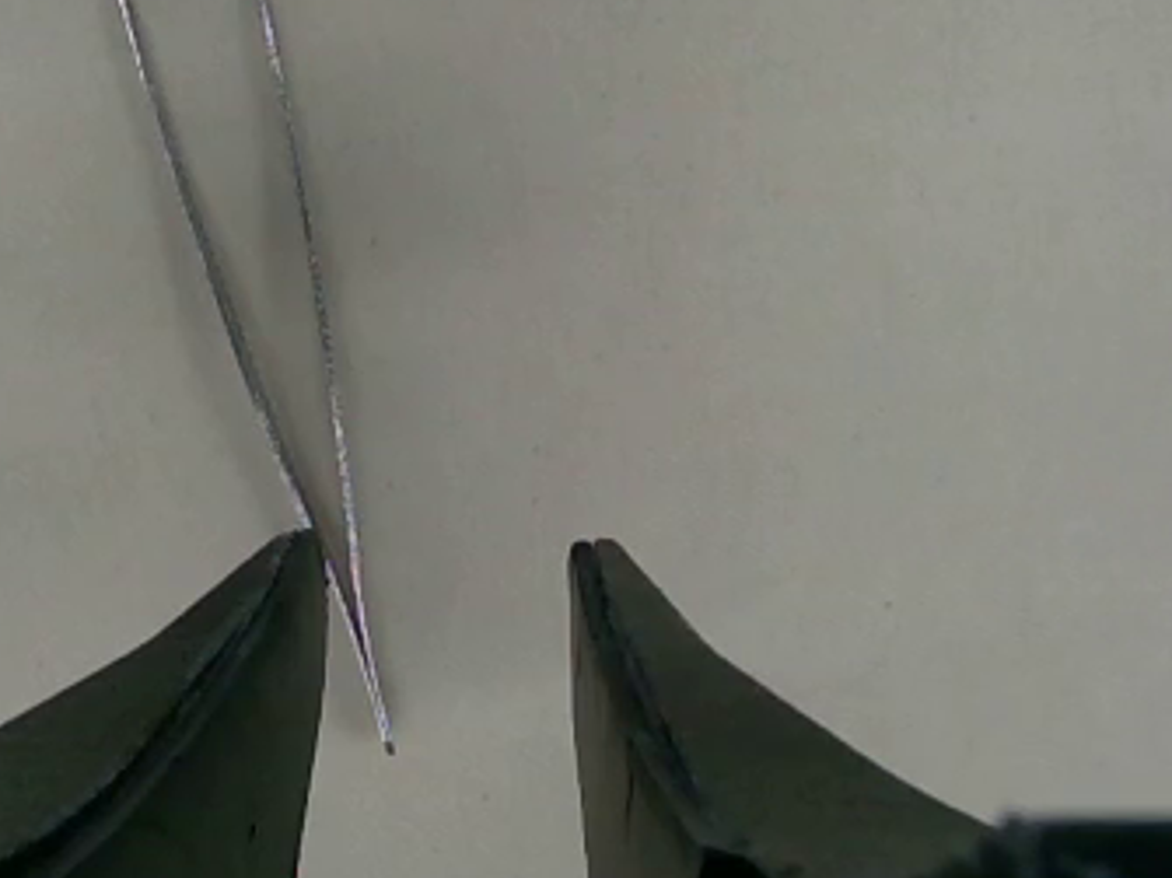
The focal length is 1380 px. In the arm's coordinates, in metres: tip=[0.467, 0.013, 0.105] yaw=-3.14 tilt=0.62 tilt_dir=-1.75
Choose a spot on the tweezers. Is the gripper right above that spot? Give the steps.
Tweezers: pixel (173, 148)
Going straight down, the gripper lands at: (411, 372)
Error right in the image ≈ -0.037 m
Error up in the image ≈ 0.037 m
Image right, in the arm's axes = (cos(yaw), sin(yaw)) = (cos(-3.14), sin(-3.14)) = (-1.000, -0.002)
Image up, in the arm's axes = (-sin(yaw), cos(yaw)) = (0.002, -1.000)
Move = error right × image right + error up × image up = -0.037 × (-1.000, -0.002) + 0.037 × (0.002, -1.000) = (0.037, -0.037) m
New position = tip + move = (0.467, 0.013) + (0.037, -0.037) = (0.504, -0.024) m
Length of the move = √(0.037² + (-0.037)²) = 0.052 m
Lined up (within 0.02 m)? 0.052 ≥ 0.02, so no
